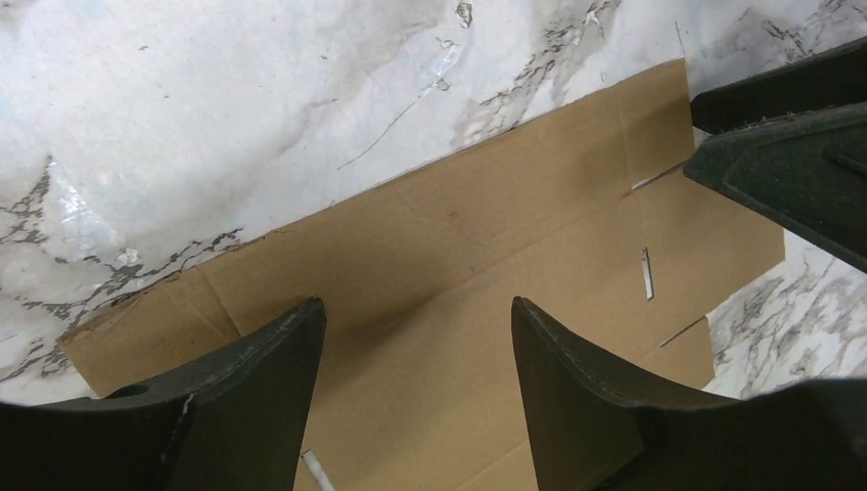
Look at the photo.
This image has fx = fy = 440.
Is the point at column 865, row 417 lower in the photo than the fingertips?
Yes.
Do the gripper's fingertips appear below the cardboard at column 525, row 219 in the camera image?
Yes.
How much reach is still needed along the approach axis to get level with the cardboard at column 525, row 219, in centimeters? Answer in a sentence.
The forward distance from the fingertips along the gripper's axis to the cardboard at column 525, row 219 is 4.5 cm.
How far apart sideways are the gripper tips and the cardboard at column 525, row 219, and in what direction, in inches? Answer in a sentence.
The left/right displacement of the cardboard at column 525, row 219 relative to the tool tip is 1.7 in right.
